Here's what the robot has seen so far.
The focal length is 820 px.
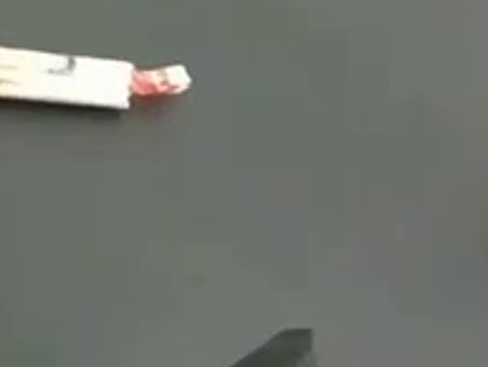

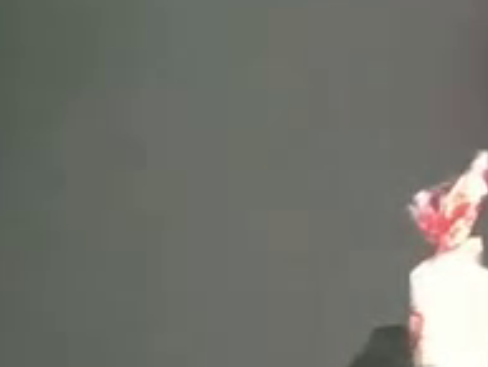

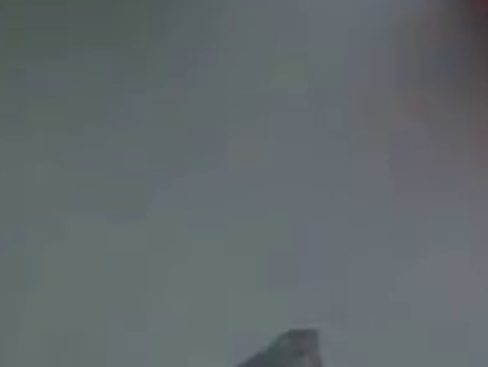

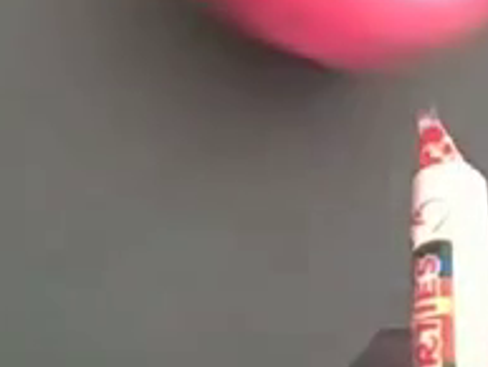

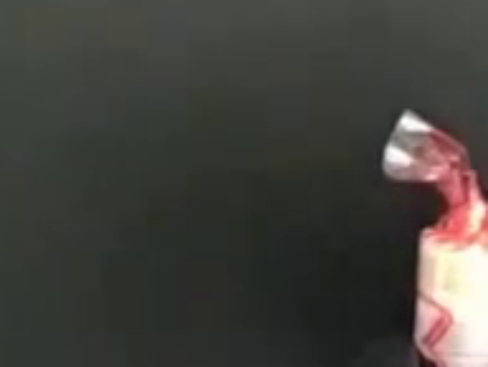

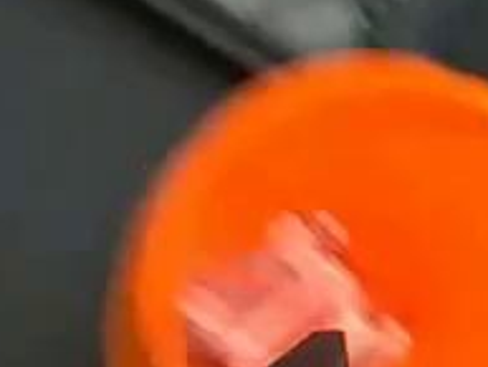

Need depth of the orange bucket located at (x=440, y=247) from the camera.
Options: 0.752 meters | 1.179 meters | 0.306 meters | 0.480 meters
0.306 meters
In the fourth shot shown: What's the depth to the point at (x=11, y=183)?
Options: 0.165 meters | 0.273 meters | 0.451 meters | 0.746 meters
0.273 meters
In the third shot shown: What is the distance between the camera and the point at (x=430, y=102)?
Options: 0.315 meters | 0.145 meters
0.315 meters
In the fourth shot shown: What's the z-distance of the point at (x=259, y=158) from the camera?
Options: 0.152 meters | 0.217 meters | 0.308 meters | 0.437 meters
0.308 meters
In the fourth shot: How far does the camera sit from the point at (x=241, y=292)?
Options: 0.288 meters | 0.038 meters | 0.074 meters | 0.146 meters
0.288 meters
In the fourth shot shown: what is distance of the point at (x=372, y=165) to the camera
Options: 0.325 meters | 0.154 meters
0.325 meters
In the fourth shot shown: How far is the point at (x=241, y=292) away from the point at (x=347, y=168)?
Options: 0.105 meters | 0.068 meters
0.068 meters
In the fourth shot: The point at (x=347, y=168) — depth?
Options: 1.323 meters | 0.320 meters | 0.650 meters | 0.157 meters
0.320 meters
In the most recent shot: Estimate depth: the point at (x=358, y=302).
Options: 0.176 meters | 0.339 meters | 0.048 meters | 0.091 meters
0.339 meters
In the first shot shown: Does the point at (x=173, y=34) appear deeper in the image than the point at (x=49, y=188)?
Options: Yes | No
Yes
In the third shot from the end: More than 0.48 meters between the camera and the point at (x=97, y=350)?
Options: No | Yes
No
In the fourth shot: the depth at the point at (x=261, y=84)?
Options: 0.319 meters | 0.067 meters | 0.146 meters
0.319 meters
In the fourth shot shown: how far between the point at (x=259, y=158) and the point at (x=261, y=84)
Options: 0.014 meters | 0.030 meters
0.030 meters
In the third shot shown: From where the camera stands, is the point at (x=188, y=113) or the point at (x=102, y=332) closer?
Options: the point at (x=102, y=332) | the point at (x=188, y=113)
the point at (x=102, y=332)
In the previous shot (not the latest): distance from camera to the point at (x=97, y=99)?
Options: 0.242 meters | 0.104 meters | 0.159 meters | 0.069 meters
0.104 meters
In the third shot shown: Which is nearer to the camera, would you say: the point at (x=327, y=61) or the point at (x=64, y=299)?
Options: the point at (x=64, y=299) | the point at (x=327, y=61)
the point at (x=64, y=299)
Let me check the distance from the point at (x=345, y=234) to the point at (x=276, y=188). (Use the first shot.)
0.024 meters.
